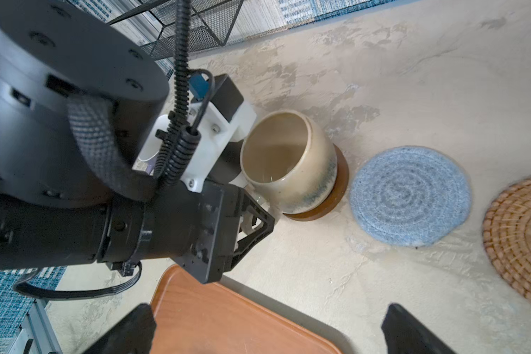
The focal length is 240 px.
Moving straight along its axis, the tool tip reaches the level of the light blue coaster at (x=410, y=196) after 151 millimetres.
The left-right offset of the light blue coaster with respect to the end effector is 149 millimetres to the right.
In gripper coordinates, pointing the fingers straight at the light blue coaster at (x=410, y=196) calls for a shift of 149 millimetres to the right and 33 millimetres down.
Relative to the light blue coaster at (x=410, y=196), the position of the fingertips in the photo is lower.
